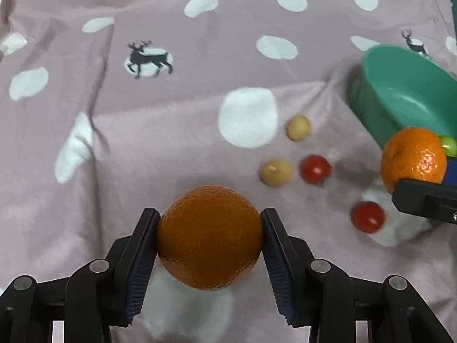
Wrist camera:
Measure the width of the small yellow fruit at pixel column 275, row 172 from the image. [inches]
Answer:
1 inch
Depth-wise, the pink polka-dot cloth at pixel column 143, row 65 or the small yellow fruit at pixel column 275, row 172: which comes first?
Answer:
the small yellow fruit
How much distance separates the camera from the green bowl at pixel column 400, row 89 (inches)?
Answer:
13 inches
What is the true 3D distance from the small yellow fruit at pixel column 275, row 172 to the pink polka-dot cloth at pixel column 143, row 65 (inches)?
Answer:
9 inches
